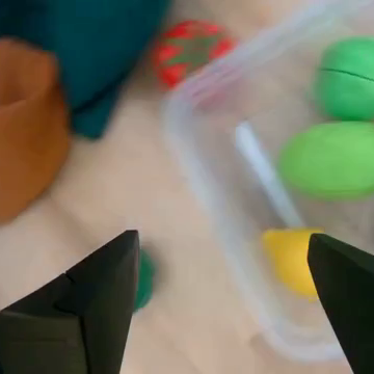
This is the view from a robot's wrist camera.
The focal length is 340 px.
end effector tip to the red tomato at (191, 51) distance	157 millimetres
